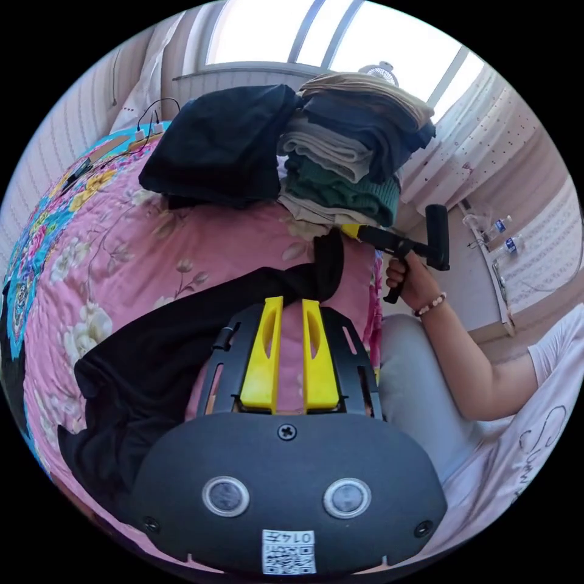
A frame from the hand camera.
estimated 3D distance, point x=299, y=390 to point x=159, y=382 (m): 0.219
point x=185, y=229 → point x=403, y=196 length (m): 1.666
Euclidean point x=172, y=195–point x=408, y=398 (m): 0.704
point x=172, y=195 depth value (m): 0.314
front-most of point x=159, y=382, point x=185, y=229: point x=159, y=382
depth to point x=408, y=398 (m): 0.268
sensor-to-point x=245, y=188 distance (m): 0.292
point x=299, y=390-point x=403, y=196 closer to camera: point x=299, y=390
